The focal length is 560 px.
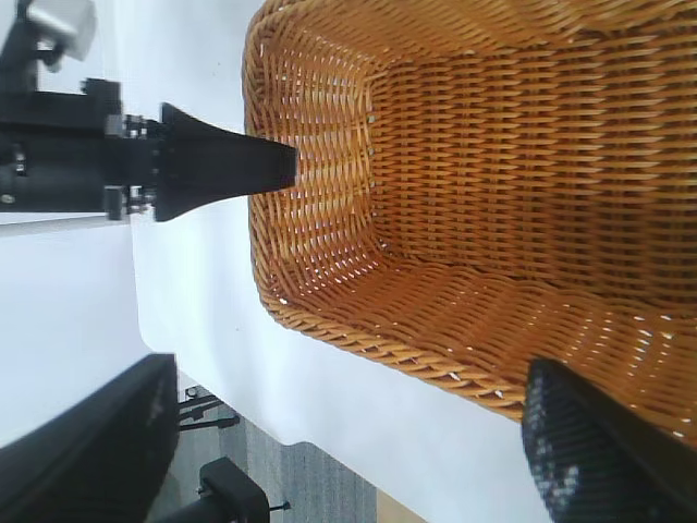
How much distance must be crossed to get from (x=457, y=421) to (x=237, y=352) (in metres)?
0.278

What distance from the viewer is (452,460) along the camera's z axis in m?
0.360

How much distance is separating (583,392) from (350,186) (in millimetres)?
279

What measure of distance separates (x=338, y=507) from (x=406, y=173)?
1537 millimetres

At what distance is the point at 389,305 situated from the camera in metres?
0.308

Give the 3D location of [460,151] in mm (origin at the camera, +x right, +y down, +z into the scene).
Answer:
(61, -55, 316)

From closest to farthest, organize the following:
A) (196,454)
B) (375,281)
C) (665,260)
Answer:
1. (665,260)
2. (375,281)
3. (196,454)

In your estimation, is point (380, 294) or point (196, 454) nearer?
point (380, 294)

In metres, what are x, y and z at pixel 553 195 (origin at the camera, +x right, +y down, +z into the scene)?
(0.100, -0.027, 0.279)

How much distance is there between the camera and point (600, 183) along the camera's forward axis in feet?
0.859

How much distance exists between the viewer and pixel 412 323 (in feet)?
0.932

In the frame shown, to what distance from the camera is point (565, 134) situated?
270mm

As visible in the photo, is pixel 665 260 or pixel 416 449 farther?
pixel 416 449

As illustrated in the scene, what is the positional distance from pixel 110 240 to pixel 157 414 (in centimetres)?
73.3

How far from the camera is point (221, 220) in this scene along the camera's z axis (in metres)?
0.559

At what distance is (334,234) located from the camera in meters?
0.369

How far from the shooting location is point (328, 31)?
32.0 centimetres

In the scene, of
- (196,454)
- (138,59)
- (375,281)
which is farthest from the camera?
(196,454)

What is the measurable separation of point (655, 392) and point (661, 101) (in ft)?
0.399

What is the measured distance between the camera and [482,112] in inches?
11.94

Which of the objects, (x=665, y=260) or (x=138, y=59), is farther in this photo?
(x=138, y=59)

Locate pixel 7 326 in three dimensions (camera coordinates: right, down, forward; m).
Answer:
(-0.432, 0.097, 0.707)

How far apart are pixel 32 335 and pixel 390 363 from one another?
2.083 ft
